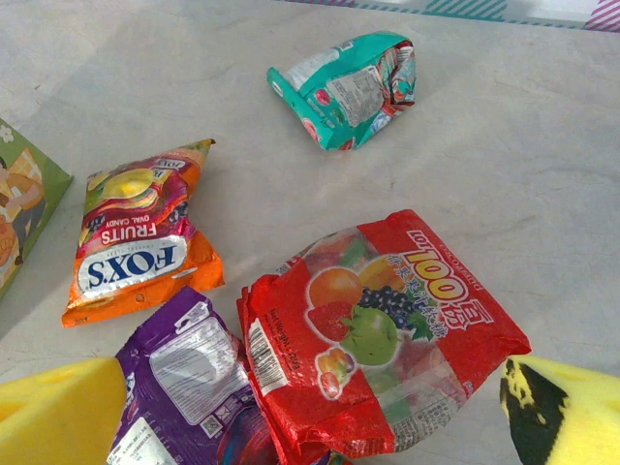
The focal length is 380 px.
### Which is the more faraway one, the crumpled teal packet or pixel (x=33, y=24)? Format: JSON
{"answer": "pixel (x=33, y=24)"}

### Is a purple packet visible? Format: JSON
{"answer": true}

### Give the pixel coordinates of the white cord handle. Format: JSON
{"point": null}

### What distance separates pixel (x=335, y=133) from the pale desk at (x=144, y=87), in centimetres? Format: JSON
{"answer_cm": 24.4}

